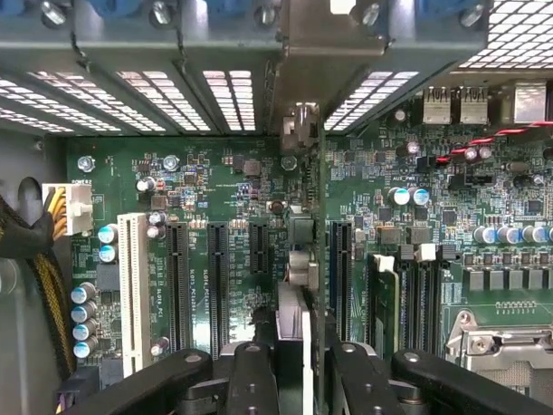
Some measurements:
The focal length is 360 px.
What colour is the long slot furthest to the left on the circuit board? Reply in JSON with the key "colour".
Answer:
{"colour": "white"}
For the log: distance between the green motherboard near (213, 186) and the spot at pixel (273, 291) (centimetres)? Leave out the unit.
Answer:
6.2
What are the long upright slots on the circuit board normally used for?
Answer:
plugging in expansion cards
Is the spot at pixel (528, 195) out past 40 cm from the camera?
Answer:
No.
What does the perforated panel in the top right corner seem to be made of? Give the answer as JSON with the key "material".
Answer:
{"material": "metal"}
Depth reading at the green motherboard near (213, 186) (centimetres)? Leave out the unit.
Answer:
17.8
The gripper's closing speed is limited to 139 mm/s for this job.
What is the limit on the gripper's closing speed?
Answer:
139 mm/s
